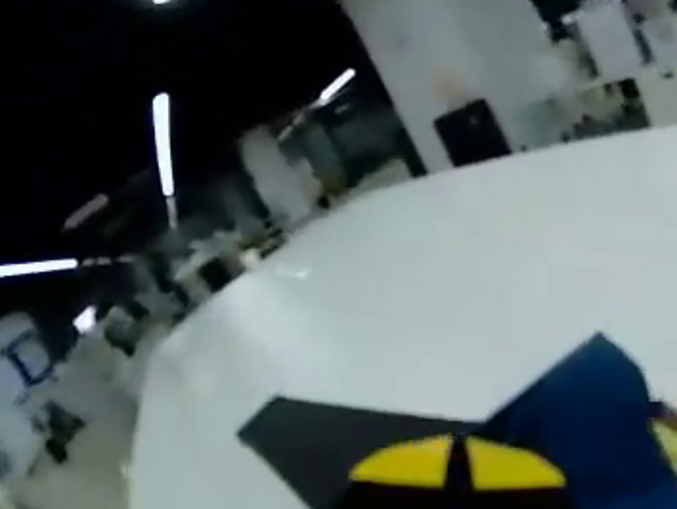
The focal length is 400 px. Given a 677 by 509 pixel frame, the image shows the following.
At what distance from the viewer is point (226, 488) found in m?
0.397

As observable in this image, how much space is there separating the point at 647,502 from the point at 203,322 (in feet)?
4.268

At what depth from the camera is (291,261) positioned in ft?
4.461

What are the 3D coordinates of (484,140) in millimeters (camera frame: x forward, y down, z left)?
(2337, -728, -896)

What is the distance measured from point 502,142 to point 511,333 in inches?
91.57

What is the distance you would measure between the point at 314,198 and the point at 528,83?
12.923ft

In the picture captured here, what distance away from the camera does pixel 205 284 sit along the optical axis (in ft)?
17.980

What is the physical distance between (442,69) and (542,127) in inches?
32.56

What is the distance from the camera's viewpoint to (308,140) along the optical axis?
5.911 metres

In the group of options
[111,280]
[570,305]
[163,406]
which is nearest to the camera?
[570,305]

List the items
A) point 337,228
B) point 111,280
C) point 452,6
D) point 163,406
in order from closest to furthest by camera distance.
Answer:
point 163,406 → point 337,228 → point 452,6 → point 111,280

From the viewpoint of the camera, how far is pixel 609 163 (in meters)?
0.629

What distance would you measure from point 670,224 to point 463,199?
0.575 meters

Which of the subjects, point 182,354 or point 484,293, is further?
point 182,354

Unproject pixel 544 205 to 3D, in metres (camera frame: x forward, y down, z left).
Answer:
(0.615, -0.085, -0.346)

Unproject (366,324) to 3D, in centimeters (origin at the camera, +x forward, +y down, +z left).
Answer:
(58.6, 10.3, -3.9)

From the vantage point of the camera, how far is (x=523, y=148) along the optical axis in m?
2.416

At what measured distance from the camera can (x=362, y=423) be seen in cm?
37.8

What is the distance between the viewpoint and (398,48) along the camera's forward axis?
8.897 ft

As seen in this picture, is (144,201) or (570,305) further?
(144,201)

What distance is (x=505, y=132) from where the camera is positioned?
2370mm

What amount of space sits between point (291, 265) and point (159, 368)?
0.540 meters

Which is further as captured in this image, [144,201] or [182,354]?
[144,201]
